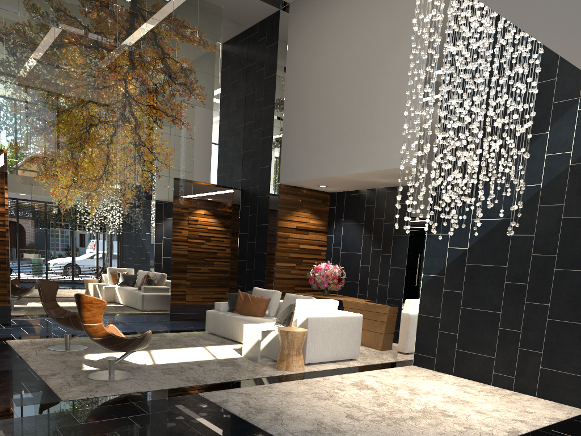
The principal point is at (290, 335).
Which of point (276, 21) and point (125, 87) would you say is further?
point (276, 21)

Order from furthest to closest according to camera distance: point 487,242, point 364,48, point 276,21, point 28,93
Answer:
point 276,21, point 364,48, point 28,93, point 487,242

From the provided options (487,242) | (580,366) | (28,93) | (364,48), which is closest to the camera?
(580,366)

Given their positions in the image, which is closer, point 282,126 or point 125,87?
point 125,87

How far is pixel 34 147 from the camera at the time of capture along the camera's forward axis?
7133 mm

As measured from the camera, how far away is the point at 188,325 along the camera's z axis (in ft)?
31.3

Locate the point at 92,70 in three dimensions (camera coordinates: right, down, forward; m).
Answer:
(-3.00, -4.02, 7.43)

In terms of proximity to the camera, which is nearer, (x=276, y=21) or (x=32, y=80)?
(x=32, y=80)

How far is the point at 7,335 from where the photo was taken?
7.30 meters

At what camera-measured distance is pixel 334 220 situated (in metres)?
10.0

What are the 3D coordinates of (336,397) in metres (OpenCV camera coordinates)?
(0.48, 0.64, 5.11)

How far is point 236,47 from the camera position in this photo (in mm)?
9785

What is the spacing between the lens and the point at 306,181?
892cm

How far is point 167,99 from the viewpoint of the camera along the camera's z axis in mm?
8190

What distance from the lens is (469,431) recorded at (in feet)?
14.1

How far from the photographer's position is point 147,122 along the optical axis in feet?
26.4

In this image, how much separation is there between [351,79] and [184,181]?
3255 mm

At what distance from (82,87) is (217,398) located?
5.62m

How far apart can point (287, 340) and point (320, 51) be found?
17.4 ft

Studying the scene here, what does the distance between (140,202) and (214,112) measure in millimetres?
2859

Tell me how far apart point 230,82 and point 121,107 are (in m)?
2.92

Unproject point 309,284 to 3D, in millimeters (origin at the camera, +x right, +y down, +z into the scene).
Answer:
(393, -1053, 10126)

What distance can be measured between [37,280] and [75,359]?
1267 millimetres
